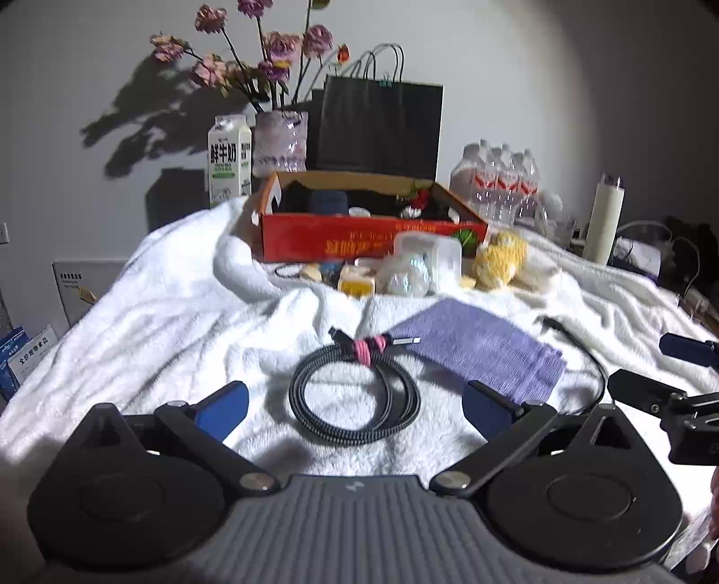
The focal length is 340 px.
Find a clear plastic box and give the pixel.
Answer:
[447,263]

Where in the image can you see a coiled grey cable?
(315, 395)

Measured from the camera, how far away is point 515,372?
23.8 centimetres

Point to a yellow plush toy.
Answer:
(499, 265)

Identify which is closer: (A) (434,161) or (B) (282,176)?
(B) (282,176)

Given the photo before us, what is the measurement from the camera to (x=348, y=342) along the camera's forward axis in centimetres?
26.2

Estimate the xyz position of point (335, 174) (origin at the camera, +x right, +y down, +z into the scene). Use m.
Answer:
(-0.040, -0.237, 0.605)

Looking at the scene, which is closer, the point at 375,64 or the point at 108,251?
the point at 375,64

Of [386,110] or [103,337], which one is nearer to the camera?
[103,337]

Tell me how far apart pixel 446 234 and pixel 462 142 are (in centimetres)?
42.0

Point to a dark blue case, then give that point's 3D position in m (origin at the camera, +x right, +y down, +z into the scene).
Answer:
[330, 202], at (-0.043, -0.161, 0.539)

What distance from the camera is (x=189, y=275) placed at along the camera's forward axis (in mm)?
388

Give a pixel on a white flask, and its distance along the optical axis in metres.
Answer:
[605,220], 0.541 metres

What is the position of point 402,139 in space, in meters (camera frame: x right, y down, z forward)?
(0.095, -0.333, 0.639)

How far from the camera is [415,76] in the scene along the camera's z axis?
2.152 ft

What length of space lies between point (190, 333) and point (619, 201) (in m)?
0.768

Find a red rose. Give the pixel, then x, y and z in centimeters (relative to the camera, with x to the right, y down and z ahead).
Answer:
[420,198], at (11.6, -18.5, 58.2)

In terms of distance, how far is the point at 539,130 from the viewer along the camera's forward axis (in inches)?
27.63

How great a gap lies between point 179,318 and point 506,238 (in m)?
0.416

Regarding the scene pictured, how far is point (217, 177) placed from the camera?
1.983ft

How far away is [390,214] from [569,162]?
23.36 inches

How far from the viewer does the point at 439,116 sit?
0.606 m

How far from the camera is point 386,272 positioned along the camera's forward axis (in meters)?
0.350
